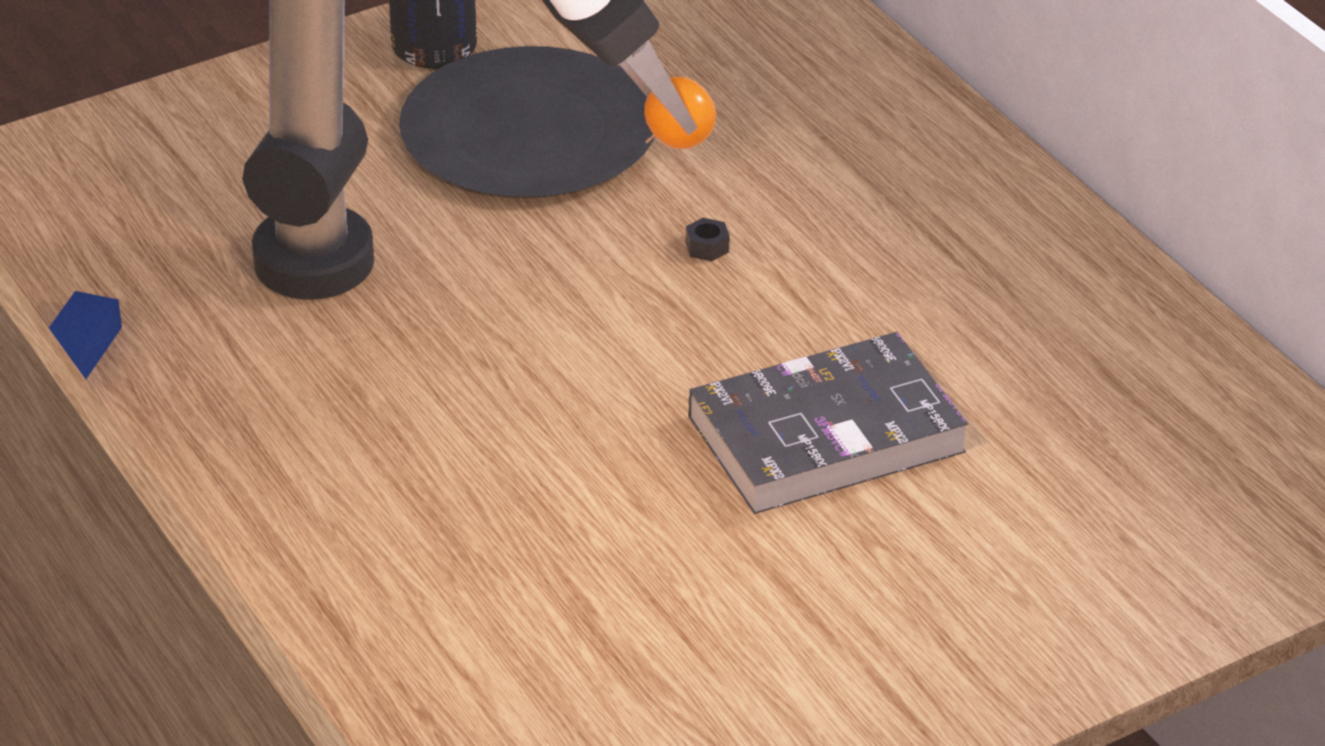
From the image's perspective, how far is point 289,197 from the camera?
9.999 feet

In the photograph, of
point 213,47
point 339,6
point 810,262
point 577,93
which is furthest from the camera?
point 213,47

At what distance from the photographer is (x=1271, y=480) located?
9.582ft

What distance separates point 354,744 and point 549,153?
32.14 inches

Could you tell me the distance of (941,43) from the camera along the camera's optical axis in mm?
3420

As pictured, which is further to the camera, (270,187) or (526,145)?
(526,145)

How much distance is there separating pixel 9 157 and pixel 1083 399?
109.4 centimetres

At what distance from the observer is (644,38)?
9.109 ft

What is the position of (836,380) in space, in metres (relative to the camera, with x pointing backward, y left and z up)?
(-2.973, -0.156, -0.006)

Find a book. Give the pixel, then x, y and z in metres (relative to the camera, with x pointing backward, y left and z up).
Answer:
(826,421), at (-2.929, -0.145, -0.043)

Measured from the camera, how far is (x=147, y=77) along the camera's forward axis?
4.458 m

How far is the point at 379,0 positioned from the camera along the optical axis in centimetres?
460.3

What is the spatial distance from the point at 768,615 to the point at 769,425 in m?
0.210

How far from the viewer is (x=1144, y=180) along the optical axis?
3.171 metres

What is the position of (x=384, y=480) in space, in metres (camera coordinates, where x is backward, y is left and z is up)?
(-2.918, 0.245, -0.095)

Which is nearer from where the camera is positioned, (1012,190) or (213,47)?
(1012,190)

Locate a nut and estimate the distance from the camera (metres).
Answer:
[707, 239], 3.155 metres

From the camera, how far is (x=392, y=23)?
11.149 ft

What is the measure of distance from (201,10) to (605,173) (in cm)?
148.9
